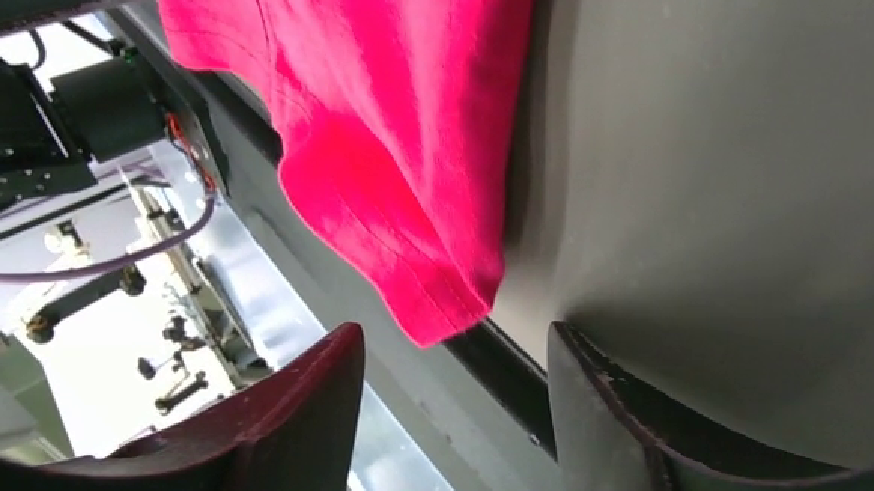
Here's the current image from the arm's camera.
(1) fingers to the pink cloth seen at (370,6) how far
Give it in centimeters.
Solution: approx. 7.8 centimeters
